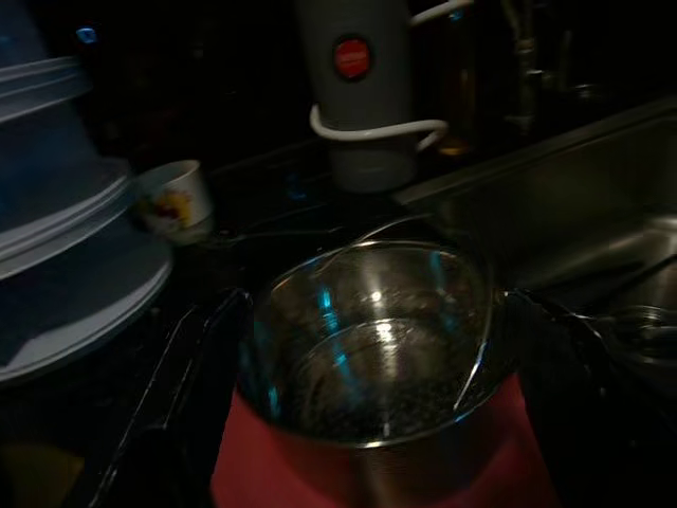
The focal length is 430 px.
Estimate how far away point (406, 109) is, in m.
0.50
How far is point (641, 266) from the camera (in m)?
0.62
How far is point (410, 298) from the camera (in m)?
0.28
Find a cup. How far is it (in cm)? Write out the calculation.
Position in the image: (175, 203)
Edges: (141, 214), (207, 195)
Span in pixels = sqrt((207 - 141)^2 + (214 - 195)^2) = 69 px
Physical span ≈ 7.7 cm
Distance from the camera = focal length * physical span / span in pixels = 430 * 7.7 / 69 = 48.0 cm
